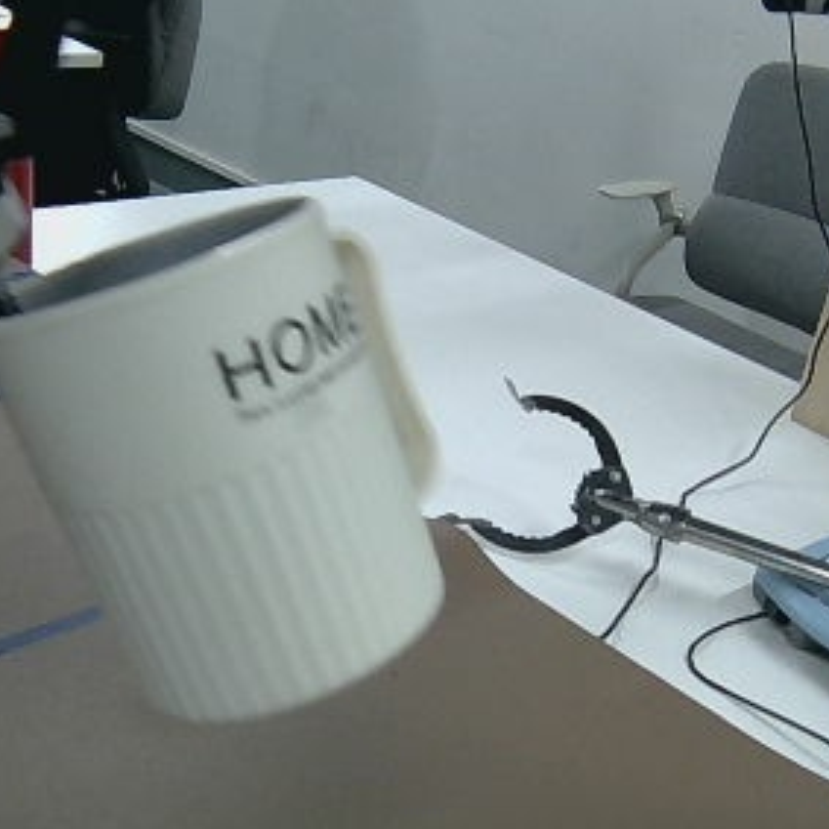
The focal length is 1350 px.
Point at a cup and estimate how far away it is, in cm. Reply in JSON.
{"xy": [203, 382], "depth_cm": 31.5}
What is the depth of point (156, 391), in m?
0.313
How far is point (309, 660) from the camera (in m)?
0.347
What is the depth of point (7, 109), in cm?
29.4
